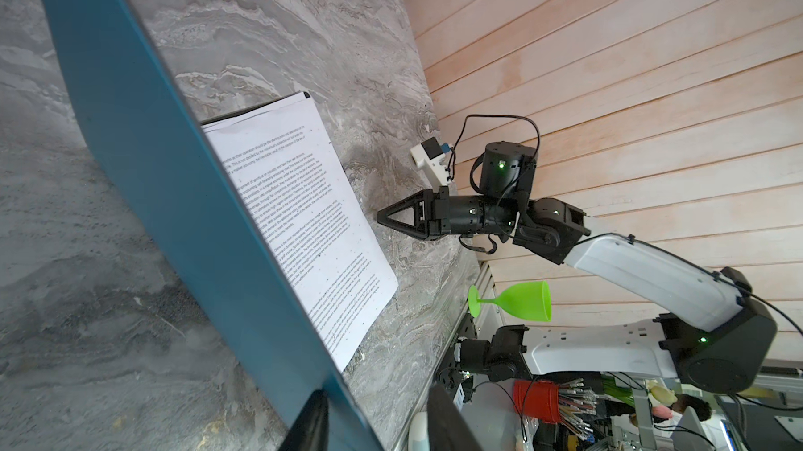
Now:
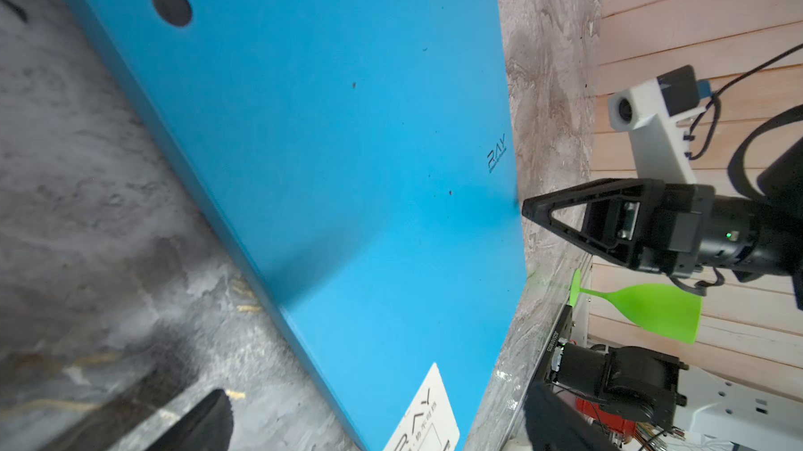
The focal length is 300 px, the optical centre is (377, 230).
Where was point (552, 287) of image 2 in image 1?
[441, 297]
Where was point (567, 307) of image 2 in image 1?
[467, 315]
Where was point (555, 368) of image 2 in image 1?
[457, 359]
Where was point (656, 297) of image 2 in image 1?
[519, 291]
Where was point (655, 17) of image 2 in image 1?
[470, 115]
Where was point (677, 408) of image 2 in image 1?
[523, 356]
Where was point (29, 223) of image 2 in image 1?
[129, 248]
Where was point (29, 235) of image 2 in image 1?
[129, 251]
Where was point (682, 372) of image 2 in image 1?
[525, 332]
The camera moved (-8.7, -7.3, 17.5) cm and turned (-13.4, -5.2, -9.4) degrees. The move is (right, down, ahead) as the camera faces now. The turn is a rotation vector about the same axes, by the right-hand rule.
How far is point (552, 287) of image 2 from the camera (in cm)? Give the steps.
In image 1: (441, 297)
Lens distortion: small
Corrected for the turn = (441, 297) rotated by (13.4, 5.2, 9.4) degrees = (462, 238)
Shift in x = 462 - 552 = -90 px
Pixels from centre = 462 - 377 = 85 px
Depth = (focal length * move right - pixels from centre * move ahead) / shift = (300 * (-8.7) - 85 * 17.5) / (-90) = (-2610 - 1487.5) / (-90) = -4097.5 / (-90) = 45.5 cm
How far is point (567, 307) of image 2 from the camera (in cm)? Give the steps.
In image 1: (467, 315)
Lens distortion: small
Corrected for the turn = (467, 315) rotated by (13.4, 5.2, 9.4) degrees = (484, 260)
Shift in x = 484 - 567 = -83 px
Pixels from centre = 484 - 377 = 107 px
Depth = (focal length * move right - pixels from centre * move ahead) / shift = (300 * (-8.7) - 107 * 17.5) / (-83) = (-2610 - 1872.5) / (-83) = -4482.5 / (-83) = 54.0 cm
